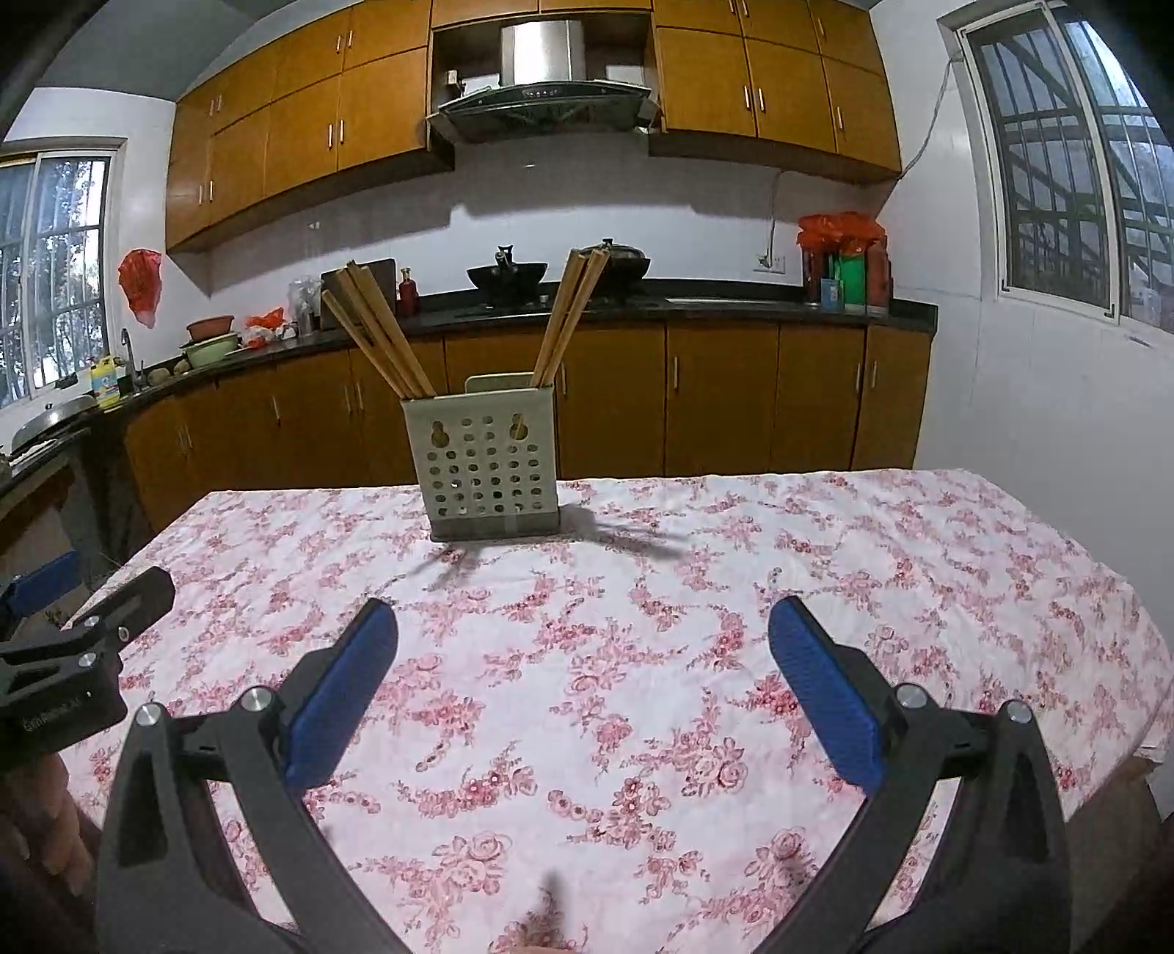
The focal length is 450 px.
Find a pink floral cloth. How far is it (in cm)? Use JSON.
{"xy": [585, 756], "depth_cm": 21.5}
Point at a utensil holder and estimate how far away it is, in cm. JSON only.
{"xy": [483, 445], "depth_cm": 39.0}
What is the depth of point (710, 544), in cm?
40.9
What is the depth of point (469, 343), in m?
1.466
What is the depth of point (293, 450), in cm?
162.4
